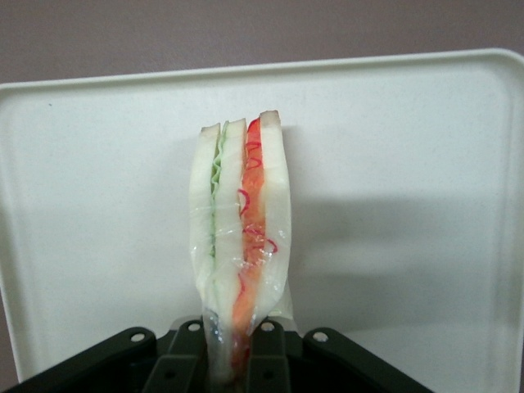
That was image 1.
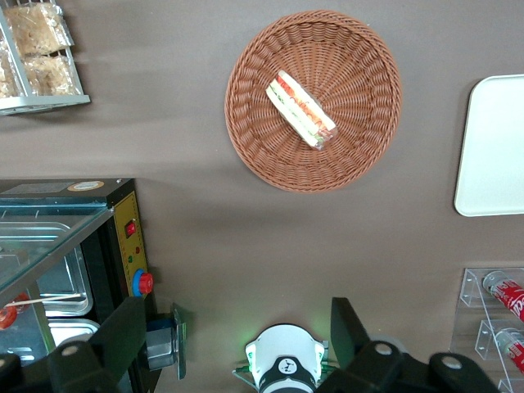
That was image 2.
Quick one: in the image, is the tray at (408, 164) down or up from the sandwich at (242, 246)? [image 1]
Up.
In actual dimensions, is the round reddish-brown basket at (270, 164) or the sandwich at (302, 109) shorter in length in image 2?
The sandwich.
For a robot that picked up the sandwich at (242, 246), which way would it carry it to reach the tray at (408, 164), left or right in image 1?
Right.
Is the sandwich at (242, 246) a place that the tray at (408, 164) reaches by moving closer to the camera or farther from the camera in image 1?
Closer.
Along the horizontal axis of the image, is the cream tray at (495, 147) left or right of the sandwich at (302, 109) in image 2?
Right.
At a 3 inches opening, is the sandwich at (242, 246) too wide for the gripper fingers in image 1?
No.
